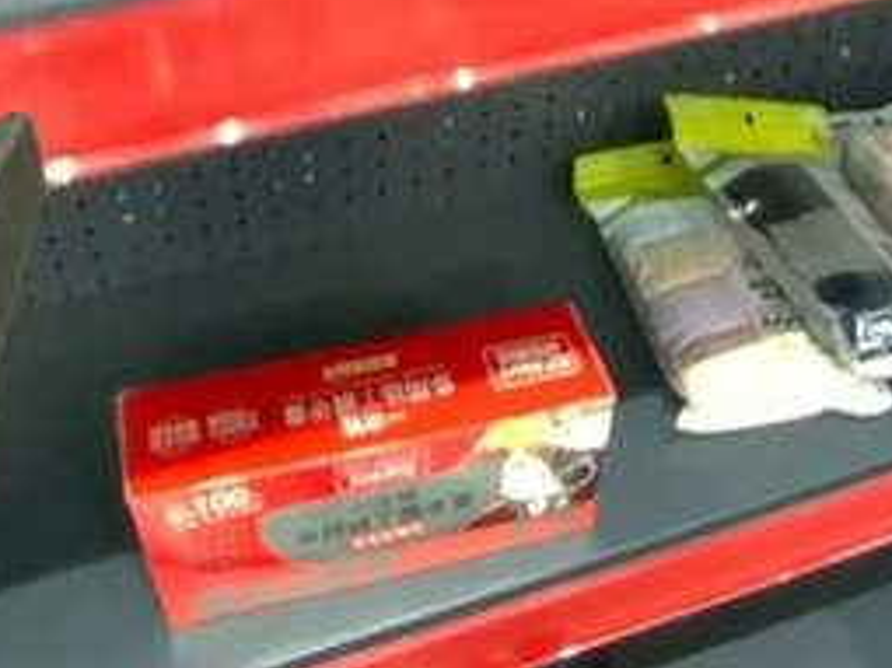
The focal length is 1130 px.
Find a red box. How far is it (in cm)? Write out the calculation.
Location: (372, 452)
Edges: (131, 515), (615, 401)
Size in the image = sqrt((615 - 131)^2 + (515 - 401)^2) = 497 px
Actual size: about 23.2 cm
Distance from the camera = focal length * actual size / size in the image = 1130 * 23.2 / 497 = 52.7 cm
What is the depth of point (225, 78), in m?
0.30
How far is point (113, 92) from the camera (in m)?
0.29
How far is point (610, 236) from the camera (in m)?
0.75
